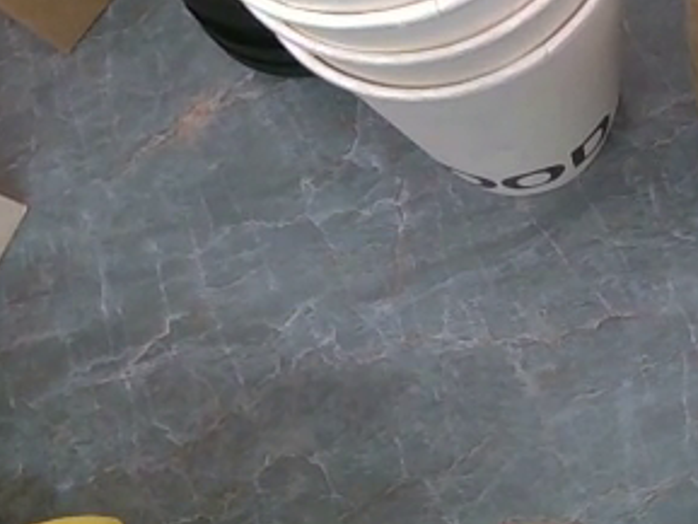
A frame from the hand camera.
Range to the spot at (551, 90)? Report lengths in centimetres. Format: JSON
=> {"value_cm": 21}
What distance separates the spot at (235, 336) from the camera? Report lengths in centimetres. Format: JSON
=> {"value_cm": 32}
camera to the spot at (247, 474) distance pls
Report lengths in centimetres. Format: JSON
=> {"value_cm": 31}
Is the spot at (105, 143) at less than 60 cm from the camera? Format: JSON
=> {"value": true}
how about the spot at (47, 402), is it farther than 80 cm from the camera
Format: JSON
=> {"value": false}
